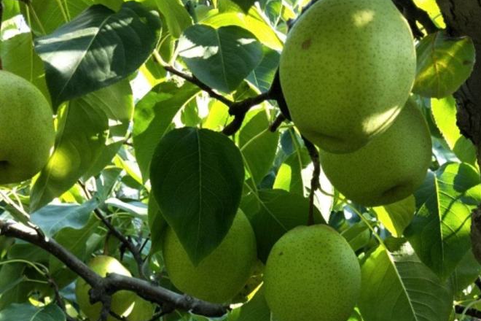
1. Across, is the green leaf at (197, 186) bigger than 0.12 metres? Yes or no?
No.
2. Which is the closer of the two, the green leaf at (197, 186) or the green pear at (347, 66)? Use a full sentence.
Measured from the camera, the closer of the green leaf at (197, 186) and the green pear at (347, 66) is the green pear.
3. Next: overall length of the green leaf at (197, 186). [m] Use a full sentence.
The longest measurement of the green leaf at (197, 186) is around 0.081 metres.
